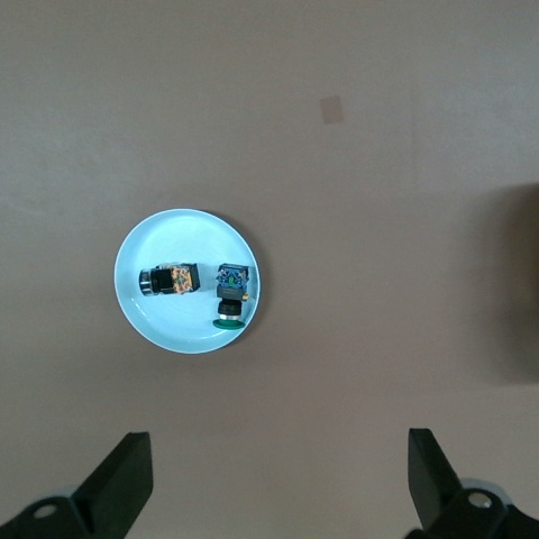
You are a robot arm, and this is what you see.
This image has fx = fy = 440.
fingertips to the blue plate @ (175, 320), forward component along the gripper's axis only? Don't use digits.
forty centimetres
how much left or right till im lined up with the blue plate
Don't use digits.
left seventeen centimetres
